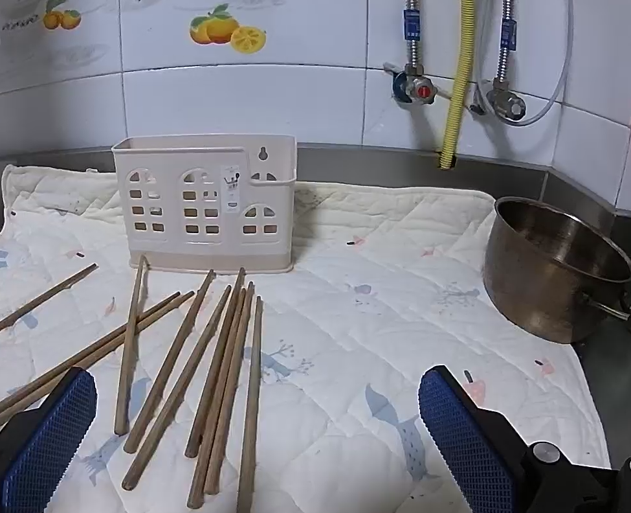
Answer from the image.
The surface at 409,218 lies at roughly 54 centimetres from the camera.
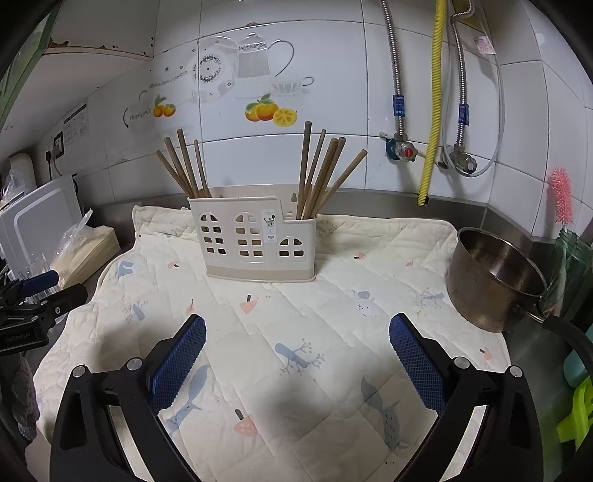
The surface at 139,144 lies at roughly 41 centimetres from the camera.
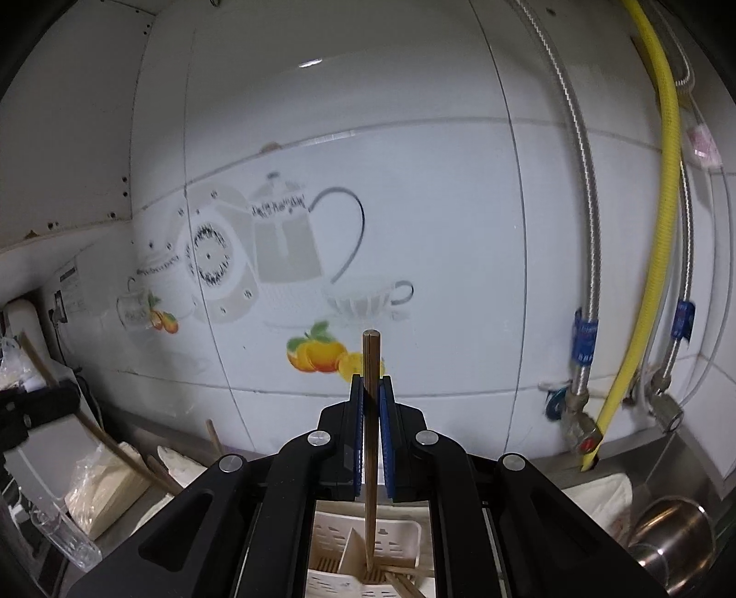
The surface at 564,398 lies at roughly 22 centimetres from the camera.
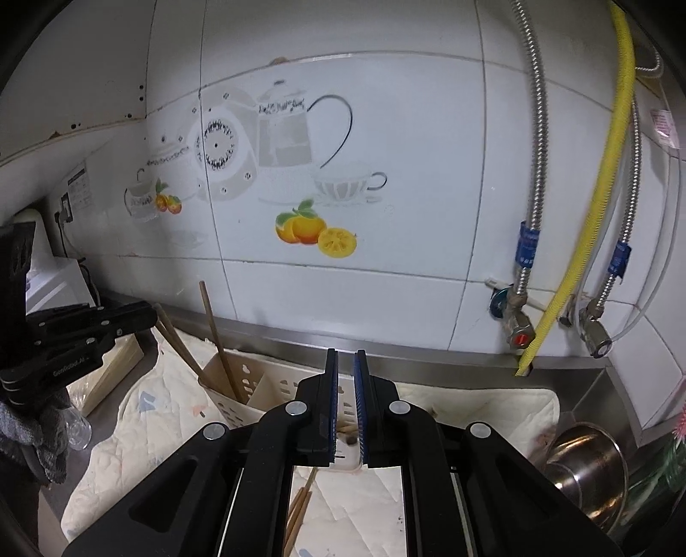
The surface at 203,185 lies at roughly 30 centimetres from the camera.
